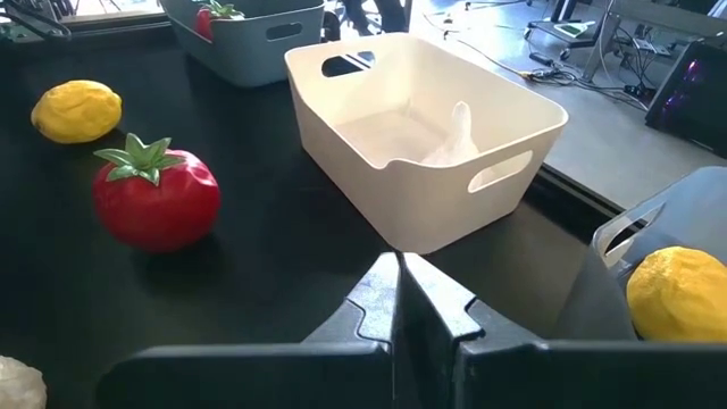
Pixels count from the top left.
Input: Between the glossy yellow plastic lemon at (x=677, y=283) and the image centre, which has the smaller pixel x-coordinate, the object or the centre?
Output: the centre
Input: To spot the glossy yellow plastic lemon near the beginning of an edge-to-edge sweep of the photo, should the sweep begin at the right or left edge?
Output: right
